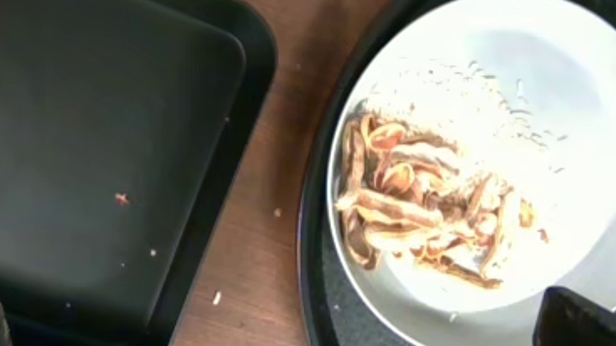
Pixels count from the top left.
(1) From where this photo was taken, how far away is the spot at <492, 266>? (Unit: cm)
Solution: Around 29.9 centimetres.
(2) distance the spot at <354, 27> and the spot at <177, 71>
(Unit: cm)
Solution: roughly 9.2 centimetres
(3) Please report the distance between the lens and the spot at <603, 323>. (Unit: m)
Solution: The camera is 0.082 metres from the spot at <603, 323>.
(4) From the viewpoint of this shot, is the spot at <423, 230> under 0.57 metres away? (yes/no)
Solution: Yes
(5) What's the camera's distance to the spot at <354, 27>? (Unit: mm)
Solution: 275 millimetres from the camera.
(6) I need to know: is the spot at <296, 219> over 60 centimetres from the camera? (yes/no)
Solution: No
